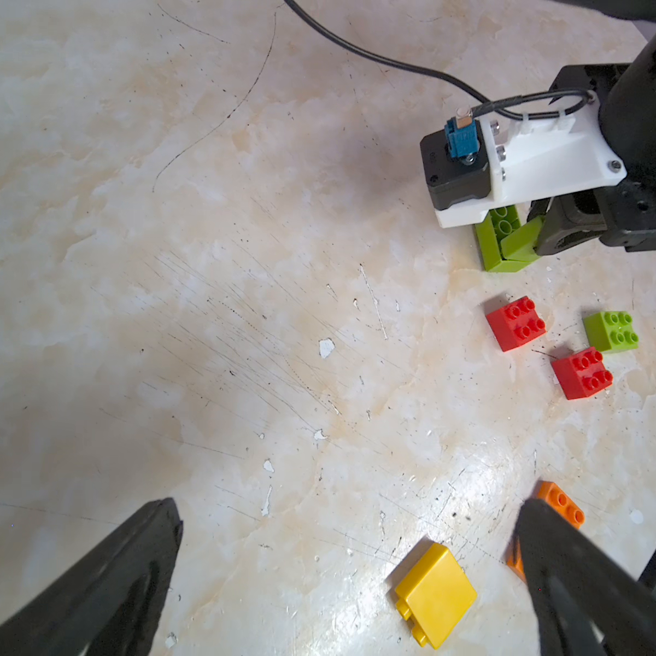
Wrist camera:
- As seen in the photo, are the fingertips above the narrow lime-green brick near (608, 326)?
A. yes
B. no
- B
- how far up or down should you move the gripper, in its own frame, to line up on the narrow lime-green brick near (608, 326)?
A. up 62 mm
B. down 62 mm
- B
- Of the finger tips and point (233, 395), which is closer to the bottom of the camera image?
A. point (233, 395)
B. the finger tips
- B
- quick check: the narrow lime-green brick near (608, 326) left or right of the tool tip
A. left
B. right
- B
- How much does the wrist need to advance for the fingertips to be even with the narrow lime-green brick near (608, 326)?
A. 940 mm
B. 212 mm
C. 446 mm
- B
